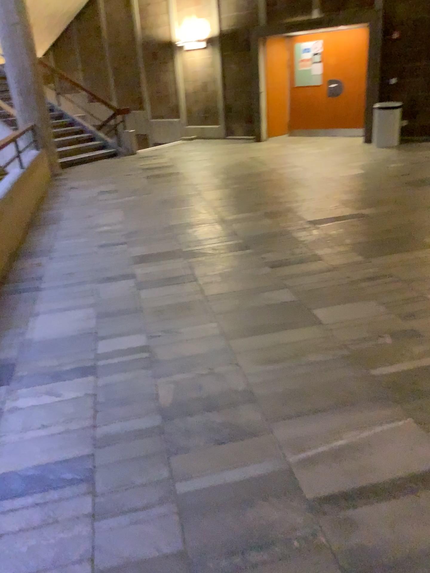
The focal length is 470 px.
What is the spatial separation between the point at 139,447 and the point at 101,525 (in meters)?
0.38

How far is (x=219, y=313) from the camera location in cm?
307

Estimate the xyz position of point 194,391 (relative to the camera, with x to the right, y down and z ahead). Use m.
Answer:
(-0.09, 0.55, 2.34)

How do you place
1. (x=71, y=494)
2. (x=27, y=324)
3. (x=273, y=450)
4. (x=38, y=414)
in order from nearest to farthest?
(x=71, y=494) → (x=273, y=450) → (x=38, y=414) → (x=27, y=324)

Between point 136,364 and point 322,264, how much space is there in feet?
5.82

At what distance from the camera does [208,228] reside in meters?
4.75

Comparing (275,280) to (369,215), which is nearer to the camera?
(275,280)

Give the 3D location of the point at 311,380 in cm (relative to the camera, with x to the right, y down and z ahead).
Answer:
(48, 50, 235)

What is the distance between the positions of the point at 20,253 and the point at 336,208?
316cm

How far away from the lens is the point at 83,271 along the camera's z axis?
399 centimetres

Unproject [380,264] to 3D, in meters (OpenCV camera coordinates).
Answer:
(1.26, -0.12, 3.58)

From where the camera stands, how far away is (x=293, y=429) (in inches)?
80.0

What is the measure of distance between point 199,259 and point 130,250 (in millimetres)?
761

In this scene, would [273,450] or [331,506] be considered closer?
[331,506]

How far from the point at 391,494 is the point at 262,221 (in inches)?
132

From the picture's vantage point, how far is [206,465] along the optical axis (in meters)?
1.89

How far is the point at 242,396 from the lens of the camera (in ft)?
7.47

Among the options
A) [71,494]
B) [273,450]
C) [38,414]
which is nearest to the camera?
[71,494]

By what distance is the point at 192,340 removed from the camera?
279 cm

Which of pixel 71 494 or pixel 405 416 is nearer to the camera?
pixel 71 494

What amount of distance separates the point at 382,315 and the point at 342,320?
0.25 metres

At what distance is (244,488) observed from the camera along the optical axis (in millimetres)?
1771

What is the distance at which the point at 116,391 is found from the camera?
7.82 ft
